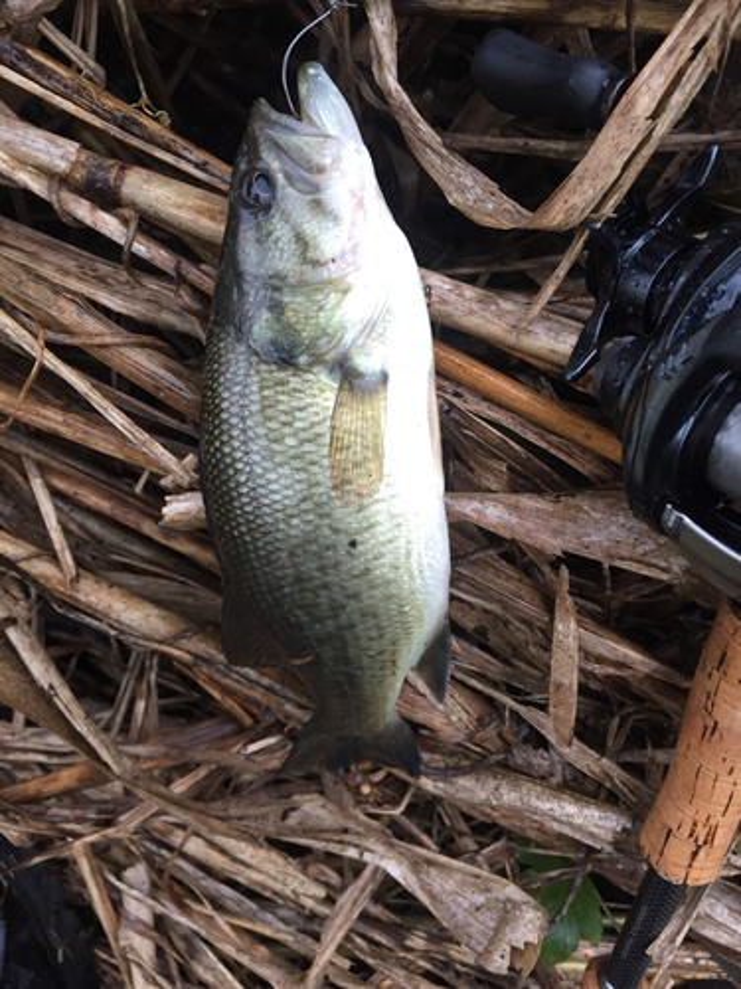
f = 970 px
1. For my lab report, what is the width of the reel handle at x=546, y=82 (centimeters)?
The span of the reel handle at x=546, y=82 from edge to edge is 2.0 cm.
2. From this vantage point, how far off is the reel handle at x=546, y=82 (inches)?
Looking through the camera, the reel handle at x=546, y=82 is about 11.7 in away.
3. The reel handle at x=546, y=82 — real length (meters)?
The maximum extent of the reel handle at x=546, y=82 is roughly 0.046 m.
